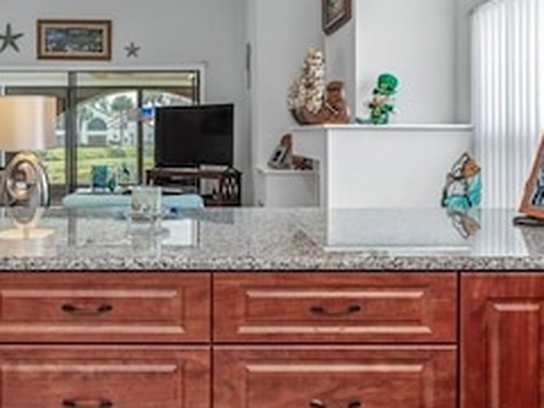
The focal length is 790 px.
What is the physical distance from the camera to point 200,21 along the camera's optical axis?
869 centimetres

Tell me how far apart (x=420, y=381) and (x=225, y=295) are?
509 mm

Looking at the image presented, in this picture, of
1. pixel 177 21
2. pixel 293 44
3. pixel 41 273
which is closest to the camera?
pixel 41 273

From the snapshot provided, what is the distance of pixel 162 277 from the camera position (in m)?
1.90

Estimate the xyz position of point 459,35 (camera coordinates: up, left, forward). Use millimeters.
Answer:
(886, -967, 4114)

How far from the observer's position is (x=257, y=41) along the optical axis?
6760 mm

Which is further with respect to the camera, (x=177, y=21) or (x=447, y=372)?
(x=177, y=21)

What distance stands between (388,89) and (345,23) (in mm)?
726

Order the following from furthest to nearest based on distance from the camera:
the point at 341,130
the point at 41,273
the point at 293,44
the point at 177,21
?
the point at 177,21 > the point at 293,44 > the point at 341,130 > the point at 41,273

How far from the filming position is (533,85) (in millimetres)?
3286

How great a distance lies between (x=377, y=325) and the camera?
194 centimetres

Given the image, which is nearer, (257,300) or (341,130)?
(257,300)

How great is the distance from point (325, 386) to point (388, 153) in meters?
2.15

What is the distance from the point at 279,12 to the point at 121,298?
509 centimetres

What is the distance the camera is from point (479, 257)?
1.93m

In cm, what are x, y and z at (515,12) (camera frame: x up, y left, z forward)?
(83, -104, 341)

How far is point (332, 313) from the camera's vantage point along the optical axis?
76.2 inches

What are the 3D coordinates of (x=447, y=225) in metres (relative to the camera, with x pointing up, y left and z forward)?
(-0.06, -0.53, 2.49)

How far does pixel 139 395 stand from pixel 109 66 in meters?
7.13

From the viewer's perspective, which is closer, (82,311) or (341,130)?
(82,311)

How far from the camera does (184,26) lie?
867 centimetres

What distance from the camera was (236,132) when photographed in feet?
27.7

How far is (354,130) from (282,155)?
96.9 inches
